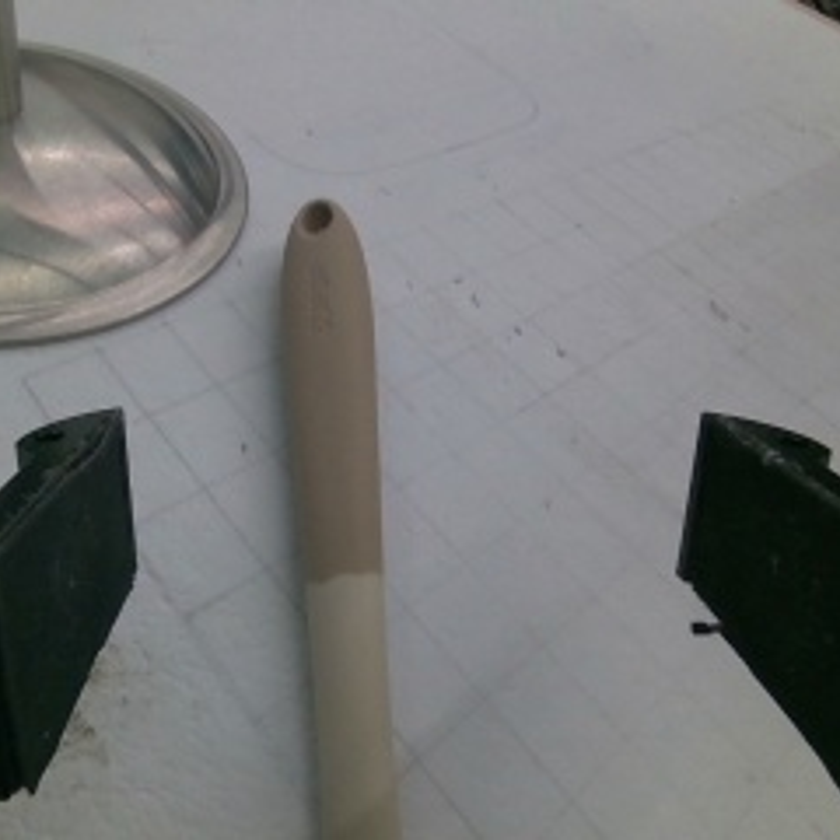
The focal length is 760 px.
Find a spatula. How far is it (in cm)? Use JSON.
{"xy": [341, 526], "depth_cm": 15.9}
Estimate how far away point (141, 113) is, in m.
0.250
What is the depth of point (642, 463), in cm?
20.4
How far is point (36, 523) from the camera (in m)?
0.074
